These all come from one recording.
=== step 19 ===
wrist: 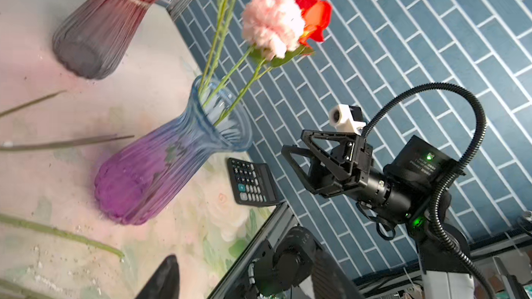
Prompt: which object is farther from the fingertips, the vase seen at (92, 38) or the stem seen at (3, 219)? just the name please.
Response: The vase

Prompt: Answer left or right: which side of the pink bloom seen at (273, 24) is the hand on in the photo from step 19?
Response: Left

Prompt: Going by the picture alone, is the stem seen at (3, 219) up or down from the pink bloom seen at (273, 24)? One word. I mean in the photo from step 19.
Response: Down

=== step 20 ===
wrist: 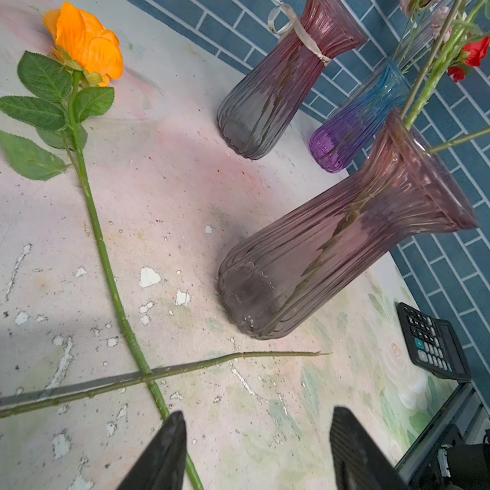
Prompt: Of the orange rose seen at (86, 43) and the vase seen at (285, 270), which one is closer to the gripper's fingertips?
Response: The vase

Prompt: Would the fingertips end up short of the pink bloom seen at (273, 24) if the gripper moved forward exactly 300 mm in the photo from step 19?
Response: No

